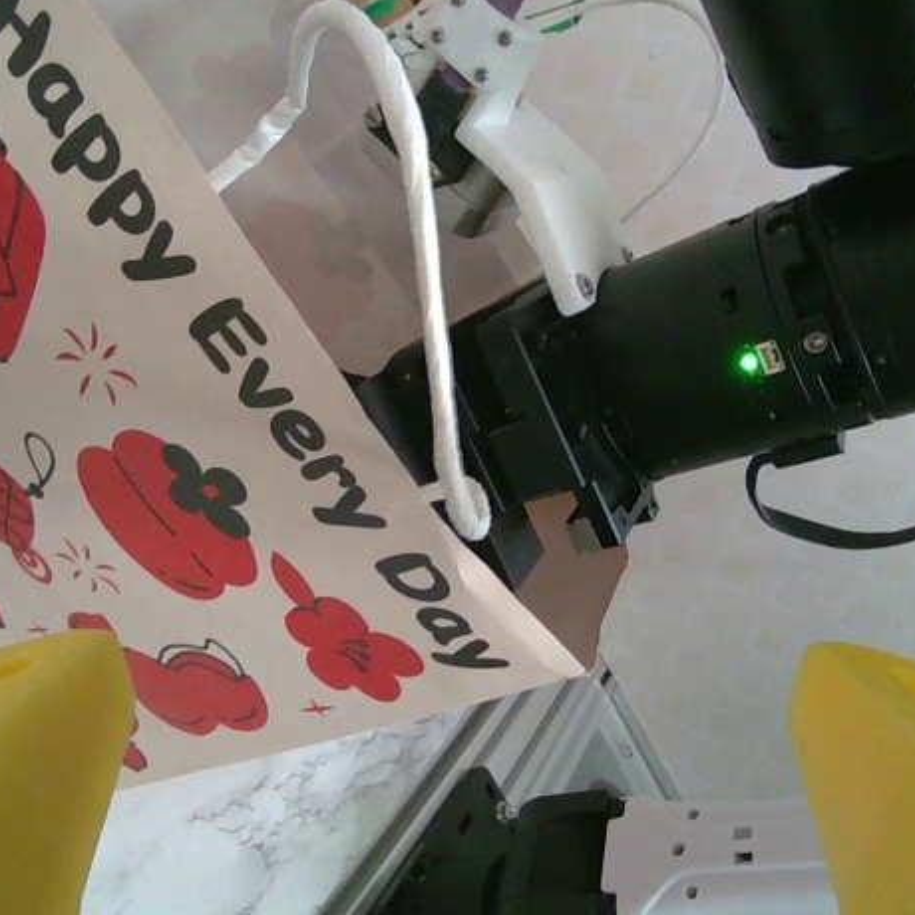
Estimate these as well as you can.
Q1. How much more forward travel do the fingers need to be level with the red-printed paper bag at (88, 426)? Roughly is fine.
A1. 11 cm.

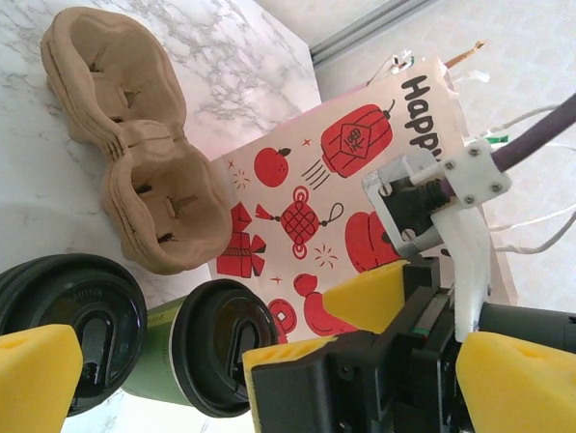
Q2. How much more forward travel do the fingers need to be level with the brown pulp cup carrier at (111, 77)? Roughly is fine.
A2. 28 cm.

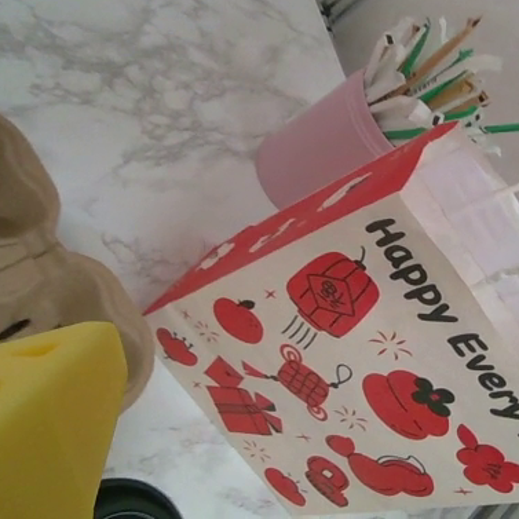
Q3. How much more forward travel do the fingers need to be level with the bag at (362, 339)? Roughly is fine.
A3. 16 cm.

